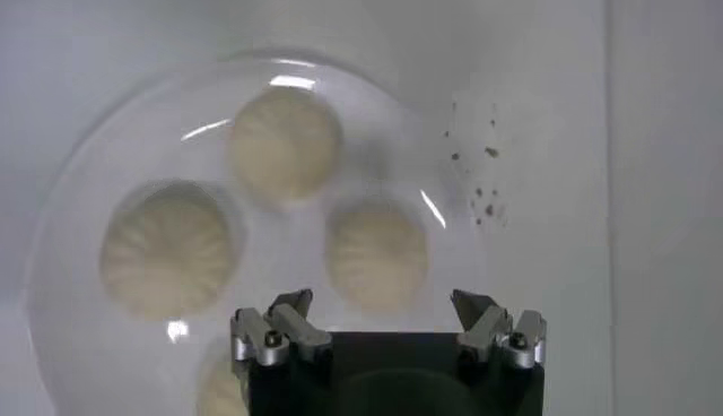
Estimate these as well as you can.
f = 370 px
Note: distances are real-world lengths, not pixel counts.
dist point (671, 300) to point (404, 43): 370 mm
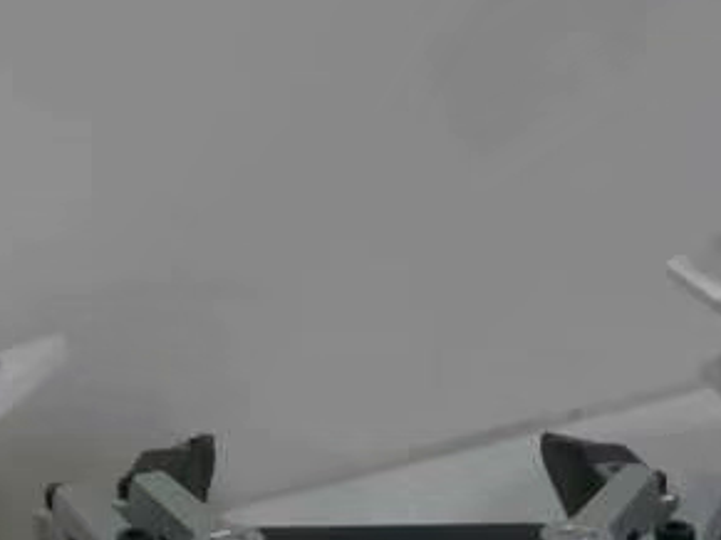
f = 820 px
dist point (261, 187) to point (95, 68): 164 mm
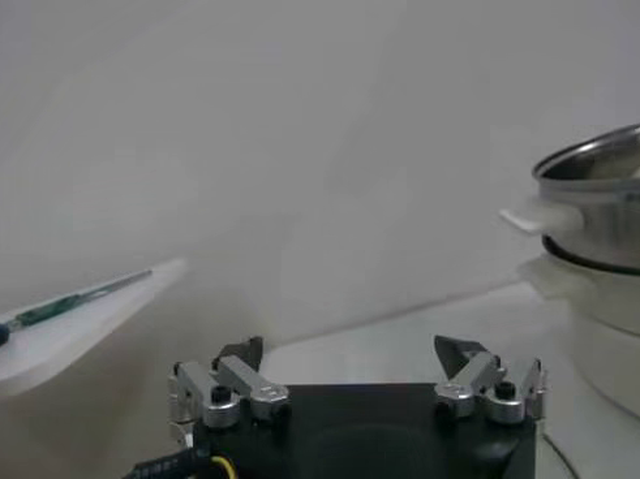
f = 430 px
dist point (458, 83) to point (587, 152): 243 mm
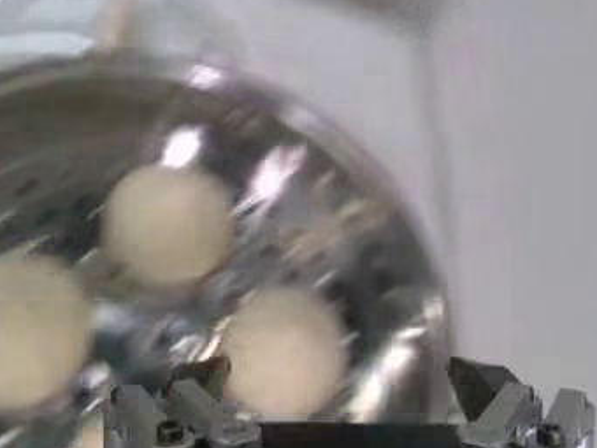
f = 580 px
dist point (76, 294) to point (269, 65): 392 mm
